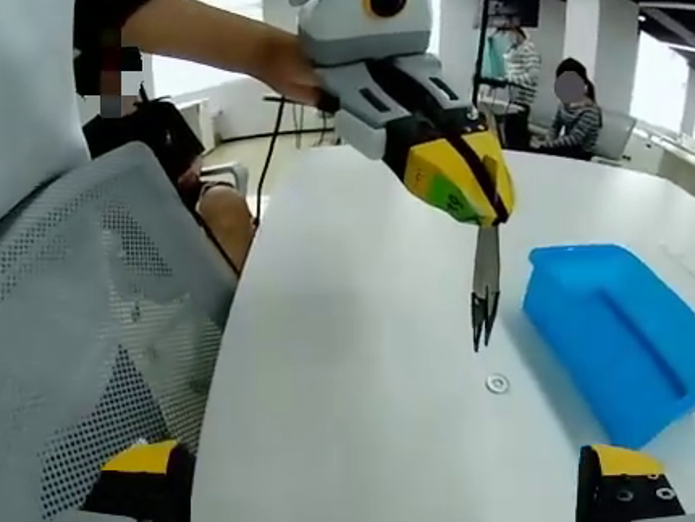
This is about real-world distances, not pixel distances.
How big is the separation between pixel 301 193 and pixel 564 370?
0.40m

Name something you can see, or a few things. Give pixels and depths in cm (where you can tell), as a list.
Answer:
- washer [497,383]: 19.6 cm
- mesh chair [80,322]
- tweezers [482,291]: 17.1 cm

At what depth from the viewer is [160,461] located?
0.09m

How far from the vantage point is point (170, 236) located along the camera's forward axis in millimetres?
261

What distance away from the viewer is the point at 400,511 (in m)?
0.13

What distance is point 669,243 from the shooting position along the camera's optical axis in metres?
0.36

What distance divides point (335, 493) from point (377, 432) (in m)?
0.04

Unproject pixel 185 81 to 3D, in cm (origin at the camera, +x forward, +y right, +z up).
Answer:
(382.1, -225.7, 247.0)

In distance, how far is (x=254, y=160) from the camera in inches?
132.53

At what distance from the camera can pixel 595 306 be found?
249mm

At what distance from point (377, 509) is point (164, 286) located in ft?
0.73

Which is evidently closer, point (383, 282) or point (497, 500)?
point (497, 500)

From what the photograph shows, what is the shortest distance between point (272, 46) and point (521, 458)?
313mm

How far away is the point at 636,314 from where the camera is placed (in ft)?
0.73

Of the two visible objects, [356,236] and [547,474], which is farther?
[356,236]

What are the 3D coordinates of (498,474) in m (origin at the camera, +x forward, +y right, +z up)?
(0.143, 0.079, -0.113)

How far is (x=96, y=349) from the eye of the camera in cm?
17.2

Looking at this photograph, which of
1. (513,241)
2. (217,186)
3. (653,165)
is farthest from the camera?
(653,165)
